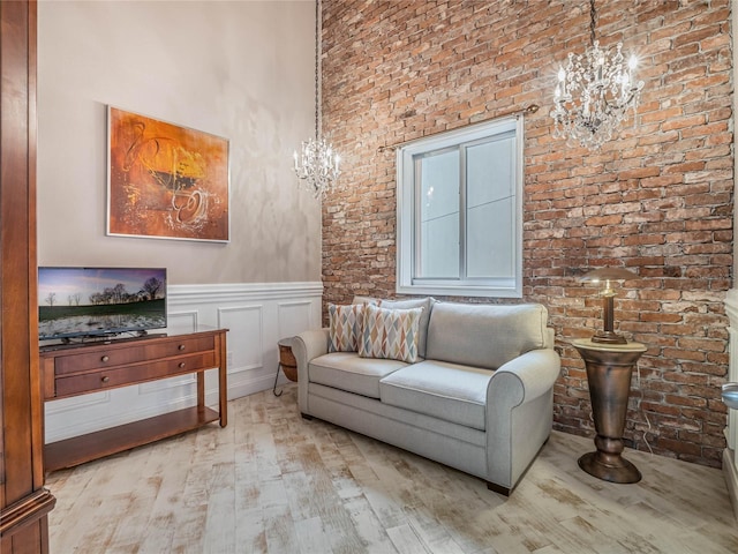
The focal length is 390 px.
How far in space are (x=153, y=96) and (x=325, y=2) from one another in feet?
8.28

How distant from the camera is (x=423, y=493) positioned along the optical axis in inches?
81.9

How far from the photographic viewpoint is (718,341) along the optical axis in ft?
7.47

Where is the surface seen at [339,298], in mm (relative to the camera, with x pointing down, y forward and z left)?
(240, 4344, 330)

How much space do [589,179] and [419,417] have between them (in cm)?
200

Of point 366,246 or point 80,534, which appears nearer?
point 80,534

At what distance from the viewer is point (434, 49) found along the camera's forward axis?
3.53m

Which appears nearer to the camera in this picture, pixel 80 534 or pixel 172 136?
pixel 80 534

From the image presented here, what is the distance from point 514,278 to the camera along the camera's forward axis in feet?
10.7

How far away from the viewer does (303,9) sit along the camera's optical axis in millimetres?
4301

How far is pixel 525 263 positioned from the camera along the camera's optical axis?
9.88ft

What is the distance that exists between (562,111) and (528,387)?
1508 mm

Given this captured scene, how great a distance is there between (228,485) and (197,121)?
2876 millimetres

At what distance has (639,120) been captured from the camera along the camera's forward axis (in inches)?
98.7

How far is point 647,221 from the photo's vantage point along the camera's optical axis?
2.48m

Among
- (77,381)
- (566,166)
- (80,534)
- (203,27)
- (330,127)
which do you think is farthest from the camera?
(330,127)

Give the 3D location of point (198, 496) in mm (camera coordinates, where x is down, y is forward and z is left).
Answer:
(1163, 2047, 901)

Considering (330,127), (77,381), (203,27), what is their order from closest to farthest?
(77,381) → (203,27) → (330,127)

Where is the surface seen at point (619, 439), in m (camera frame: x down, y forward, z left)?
(0.94, 2.25, -1.46)

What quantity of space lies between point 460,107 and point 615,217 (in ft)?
5.17

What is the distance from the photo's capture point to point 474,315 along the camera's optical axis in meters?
2.86

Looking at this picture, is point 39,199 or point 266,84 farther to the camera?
point 266,84

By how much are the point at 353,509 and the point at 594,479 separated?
1390mm
